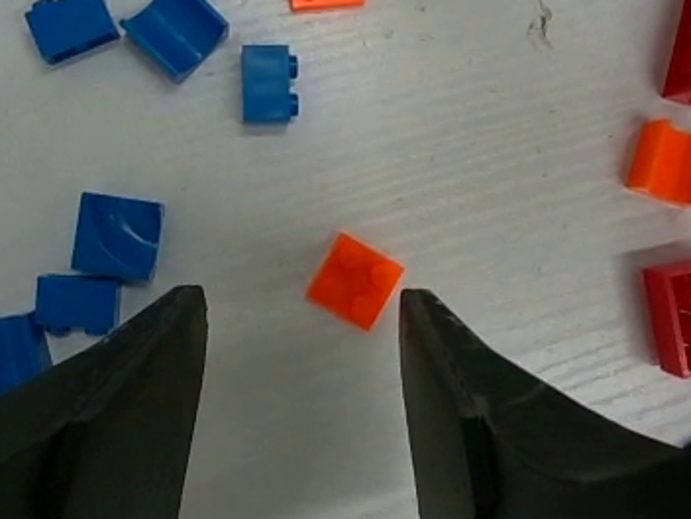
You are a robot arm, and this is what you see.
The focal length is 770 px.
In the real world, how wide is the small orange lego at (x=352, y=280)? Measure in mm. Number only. 16
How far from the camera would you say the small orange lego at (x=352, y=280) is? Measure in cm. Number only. 16.5
